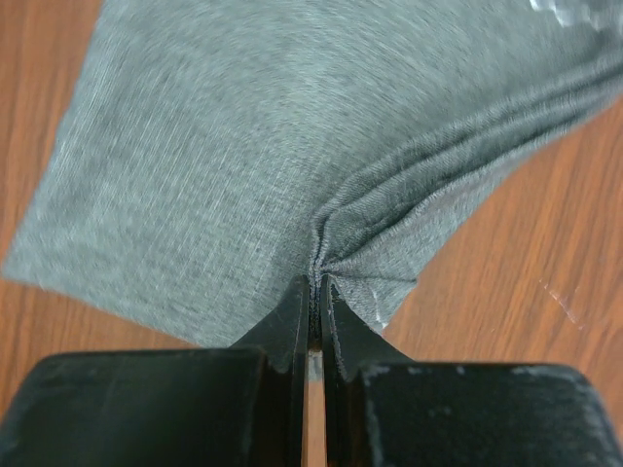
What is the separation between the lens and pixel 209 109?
0.180 m

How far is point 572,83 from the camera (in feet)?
0.639

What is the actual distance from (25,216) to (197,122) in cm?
9.2

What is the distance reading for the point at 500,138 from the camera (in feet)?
0.635

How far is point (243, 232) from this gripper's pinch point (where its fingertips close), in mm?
58

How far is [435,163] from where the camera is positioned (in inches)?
7.45

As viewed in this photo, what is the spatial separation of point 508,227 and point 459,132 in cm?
6.1

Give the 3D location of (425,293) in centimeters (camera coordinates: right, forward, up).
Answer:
(5.9, 21.2, -3.0)

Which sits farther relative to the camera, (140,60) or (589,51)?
(589,51)

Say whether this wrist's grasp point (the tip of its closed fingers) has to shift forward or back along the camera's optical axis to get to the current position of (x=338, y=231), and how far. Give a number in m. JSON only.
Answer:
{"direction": "forward", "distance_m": 0.032}

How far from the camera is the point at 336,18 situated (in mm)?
181

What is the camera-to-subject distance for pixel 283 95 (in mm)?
185

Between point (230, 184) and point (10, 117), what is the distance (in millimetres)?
103

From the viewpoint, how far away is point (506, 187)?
207 mm

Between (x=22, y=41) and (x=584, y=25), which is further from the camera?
(x=584, y=25)

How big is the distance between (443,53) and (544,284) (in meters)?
0.141

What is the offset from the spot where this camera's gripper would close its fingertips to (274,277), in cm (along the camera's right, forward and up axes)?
(-2.1, 4.4, -0.1)

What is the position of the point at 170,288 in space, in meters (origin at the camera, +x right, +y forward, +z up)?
(-0.074, 0.191, -0.024)

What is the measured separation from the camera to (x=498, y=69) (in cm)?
19.4

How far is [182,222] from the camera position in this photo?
0.186 metres

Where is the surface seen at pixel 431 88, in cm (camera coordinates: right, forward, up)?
(5.6, 19.1, 7.6)

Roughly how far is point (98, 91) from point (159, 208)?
5.8 centimetres

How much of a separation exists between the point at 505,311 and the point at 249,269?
148 millimetres

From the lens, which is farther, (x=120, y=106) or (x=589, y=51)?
(x=589, y=51)

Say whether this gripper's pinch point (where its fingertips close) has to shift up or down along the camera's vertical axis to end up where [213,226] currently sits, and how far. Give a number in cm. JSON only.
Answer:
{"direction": "up", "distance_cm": 2.4}
